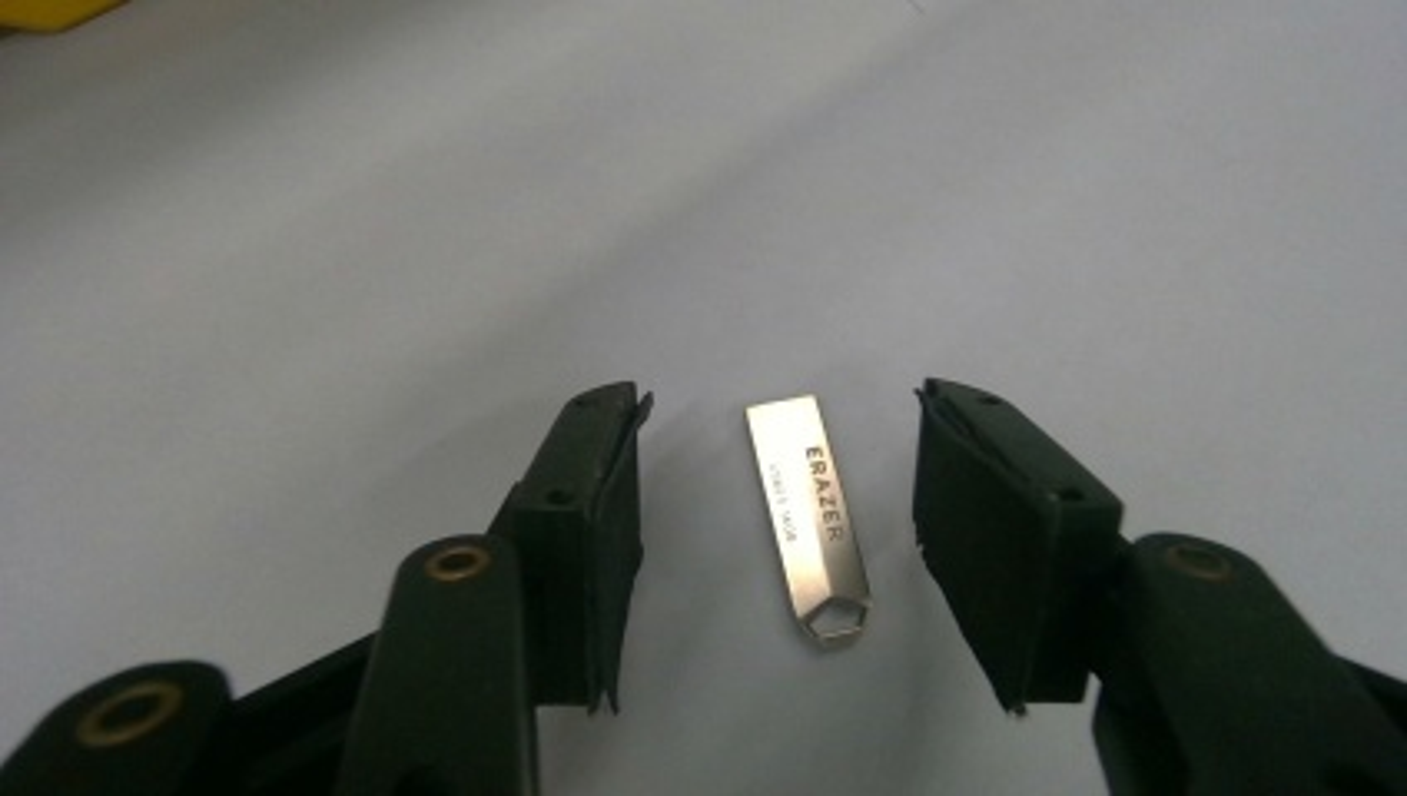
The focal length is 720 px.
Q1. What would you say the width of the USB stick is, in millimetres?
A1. 12 mm.

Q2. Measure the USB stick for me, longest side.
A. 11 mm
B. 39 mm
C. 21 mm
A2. B. 39 mm

